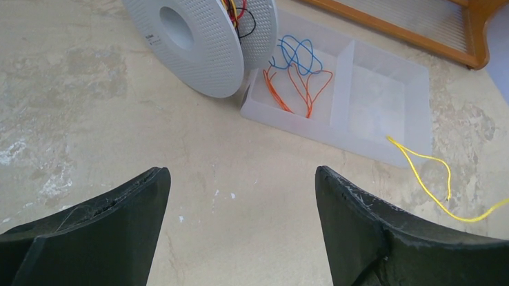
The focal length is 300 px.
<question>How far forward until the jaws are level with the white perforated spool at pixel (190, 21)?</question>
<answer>Estimated 20.7 centimetres.</answer>
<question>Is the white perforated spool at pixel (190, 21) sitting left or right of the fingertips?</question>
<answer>Left for the white perforated spool at pixel (190, 21).</answer>
